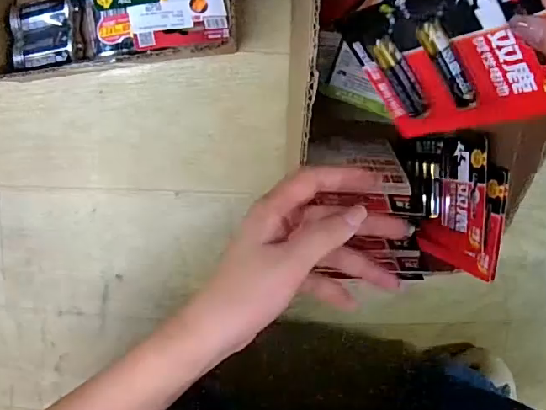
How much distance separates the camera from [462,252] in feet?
1.26

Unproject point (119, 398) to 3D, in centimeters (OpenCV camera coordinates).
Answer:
(-8.2, 10.3, 25.3)

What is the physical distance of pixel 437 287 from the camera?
18.73 inches

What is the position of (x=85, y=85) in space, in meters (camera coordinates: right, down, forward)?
(-0.167, -0.108, 0.435)

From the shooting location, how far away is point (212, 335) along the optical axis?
248 millimetres

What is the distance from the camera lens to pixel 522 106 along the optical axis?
241 millimetres

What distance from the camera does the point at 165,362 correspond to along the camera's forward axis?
25.0 cm

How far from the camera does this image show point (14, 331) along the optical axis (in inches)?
18.51

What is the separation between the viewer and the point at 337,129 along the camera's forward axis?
0.44 meters

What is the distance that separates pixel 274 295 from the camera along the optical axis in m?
0.25

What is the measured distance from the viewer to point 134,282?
1.576ft

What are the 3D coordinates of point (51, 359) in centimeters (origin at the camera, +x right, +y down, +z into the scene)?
(-22.5, 15.6, 47.5)
